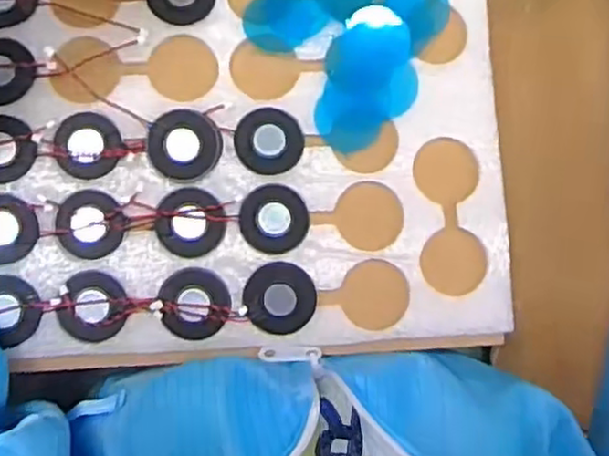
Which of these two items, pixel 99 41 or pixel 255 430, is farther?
pixel 99 41

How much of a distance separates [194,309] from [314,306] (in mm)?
59

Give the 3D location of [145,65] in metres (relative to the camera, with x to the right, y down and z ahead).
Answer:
(-0.080, -0.082, 0.347)

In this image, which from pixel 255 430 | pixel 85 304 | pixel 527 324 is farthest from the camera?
pixel 527 324

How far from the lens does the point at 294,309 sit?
1.107ft

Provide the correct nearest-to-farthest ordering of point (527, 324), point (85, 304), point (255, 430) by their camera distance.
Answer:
point (255, 430), point (85, 304), point (527, 324)

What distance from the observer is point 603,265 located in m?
0.45

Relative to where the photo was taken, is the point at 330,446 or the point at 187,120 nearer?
the point at 330,446

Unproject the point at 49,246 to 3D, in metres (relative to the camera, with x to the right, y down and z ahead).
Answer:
(-0.123, 0.009, 0.333)

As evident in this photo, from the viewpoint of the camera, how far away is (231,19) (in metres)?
0.35

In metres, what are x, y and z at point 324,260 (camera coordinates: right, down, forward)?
(0.010, 0.016, 0.344)

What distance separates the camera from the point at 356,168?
0.35 meters

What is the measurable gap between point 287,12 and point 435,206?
0.13 metres

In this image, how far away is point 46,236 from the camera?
33.3 centimetres

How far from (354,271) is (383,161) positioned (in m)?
0.06

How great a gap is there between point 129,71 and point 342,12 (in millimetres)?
114

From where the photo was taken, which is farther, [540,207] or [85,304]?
[540,207]

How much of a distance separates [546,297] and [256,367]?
23.7cm

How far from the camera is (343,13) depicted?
1.181ft

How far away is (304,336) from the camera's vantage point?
0.34 m

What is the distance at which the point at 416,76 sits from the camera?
1.176 ft

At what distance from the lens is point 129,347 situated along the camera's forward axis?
332 millimetres

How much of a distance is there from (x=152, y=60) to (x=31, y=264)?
0.383ft
